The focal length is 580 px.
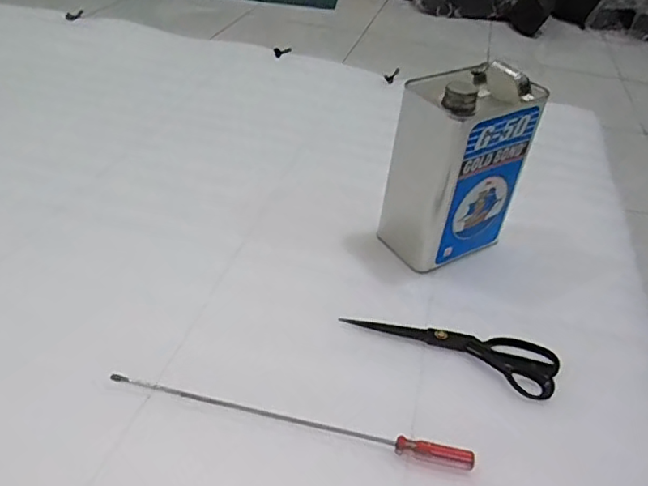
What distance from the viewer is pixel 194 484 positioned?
1.671 feet

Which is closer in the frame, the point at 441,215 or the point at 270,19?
the point at 441,215

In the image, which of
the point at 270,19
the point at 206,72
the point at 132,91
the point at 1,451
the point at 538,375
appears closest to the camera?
the point at 1,451

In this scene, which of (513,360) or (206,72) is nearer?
(513,360)

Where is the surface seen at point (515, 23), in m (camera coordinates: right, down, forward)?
(0.645, -0.741, 1.923)

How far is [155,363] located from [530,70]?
1.772 metres

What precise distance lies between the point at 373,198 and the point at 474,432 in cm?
39.2

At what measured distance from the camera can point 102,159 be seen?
89.0 cm

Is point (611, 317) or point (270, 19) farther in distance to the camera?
point (270, 19)

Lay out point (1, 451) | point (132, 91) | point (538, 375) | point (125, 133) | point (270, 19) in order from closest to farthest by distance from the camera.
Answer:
point (1, 451)
point (538, 375)
point (125, 133)
point (132, 91)
point (270, 19)

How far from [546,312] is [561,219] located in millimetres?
231

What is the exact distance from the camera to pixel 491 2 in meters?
1.920

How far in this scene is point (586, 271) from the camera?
0.802 m

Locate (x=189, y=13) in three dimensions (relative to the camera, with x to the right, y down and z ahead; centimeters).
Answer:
(-45.6, -78.1, 195.1)

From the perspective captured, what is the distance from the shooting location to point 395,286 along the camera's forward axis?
2.412ft

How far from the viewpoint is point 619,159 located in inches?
51.82

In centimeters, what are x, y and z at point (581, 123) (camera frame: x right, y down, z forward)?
(50.1, -23.2, 111.2)

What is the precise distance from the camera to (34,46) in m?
1.205

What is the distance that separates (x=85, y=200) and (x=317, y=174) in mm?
341

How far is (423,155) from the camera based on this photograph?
28.17 inches

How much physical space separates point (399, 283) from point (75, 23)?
3.482ft

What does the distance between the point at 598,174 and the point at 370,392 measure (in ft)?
2.093

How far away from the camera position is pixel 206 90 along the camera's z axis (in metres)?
1.102
